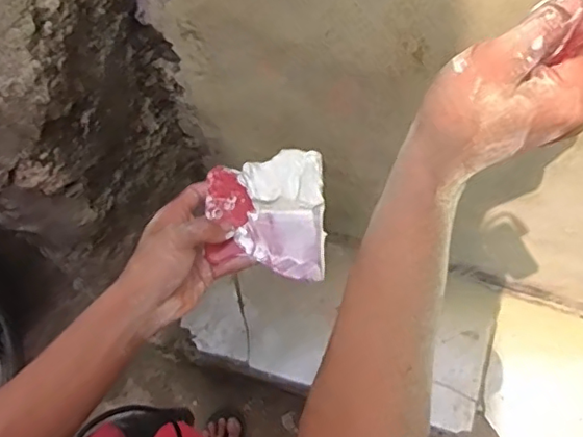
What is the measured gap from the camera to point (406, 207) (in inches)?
15.16

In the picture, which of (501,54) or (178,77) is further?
(178,77)

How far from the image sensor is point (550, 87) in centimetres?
32.7

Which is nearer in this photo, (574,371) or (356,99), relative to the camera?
(356,99)

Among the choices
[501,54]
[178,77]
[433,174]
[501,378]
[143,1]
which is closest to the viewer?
[501,54]

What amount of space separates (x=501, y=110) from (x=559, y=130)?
35 millimetres

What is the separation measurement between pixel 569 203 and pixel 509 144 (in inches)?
20.30

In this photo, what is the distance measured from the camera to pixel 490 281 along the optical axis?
1.209 meters

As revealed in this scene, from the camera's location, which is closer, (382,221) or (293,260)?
(382,221)

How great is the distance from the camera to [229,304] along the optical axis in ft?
4.005

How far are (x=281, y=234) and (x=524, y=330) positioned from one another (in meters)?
0.843

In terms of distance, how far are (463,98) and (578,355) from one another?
1073 millimetres

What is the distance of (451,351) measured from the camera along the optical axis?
1229 mm

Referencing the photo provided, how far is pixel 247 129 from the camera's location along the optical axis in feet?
2.869

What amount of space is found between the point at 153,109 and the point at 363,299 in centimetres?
50.3

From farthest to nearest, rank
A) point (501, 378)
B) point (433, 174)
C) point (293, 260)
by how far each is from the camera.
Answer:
point (501, 378) > point (293, 260) > point (433, 174)

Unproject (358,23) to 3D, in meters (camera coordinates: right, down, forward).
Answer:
(0.062, -0.182, 0.563)

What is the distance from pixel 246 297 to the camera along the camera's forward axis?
121.8 cm

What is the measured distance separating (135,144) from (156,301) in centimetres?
32.4

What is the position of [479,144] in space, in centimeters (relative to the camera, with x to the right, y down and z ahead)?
(10.8, -4.3, 35.0)

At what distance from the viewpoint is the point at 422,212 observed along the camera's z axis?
14.87 inches

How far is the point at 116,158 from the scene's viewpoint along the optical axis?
722 mm

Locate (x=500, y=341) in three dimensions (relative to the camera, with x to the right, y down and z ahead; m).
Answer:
(0.417, 0.247, 1.221)
